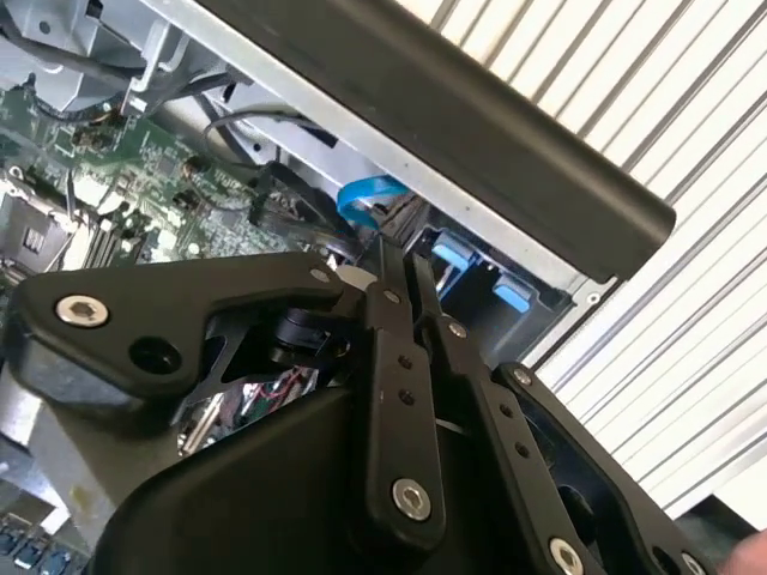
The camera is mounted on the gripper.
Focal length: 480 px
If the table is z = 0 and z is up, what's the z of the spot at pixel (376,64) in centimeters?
15.2 cm.
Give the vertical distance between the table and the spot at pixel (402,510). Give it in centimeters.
28.7 cm.
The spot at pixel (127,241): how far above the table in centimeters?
1.8 cm.
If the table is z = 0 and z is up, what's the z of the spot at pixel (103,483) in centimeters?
29.2 cm.
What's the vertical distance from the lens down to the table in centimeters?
33.2 cm.
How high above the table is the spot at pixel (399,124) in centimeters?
15.3 cm.
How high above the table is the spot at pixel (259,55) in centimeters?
15.0 cm.
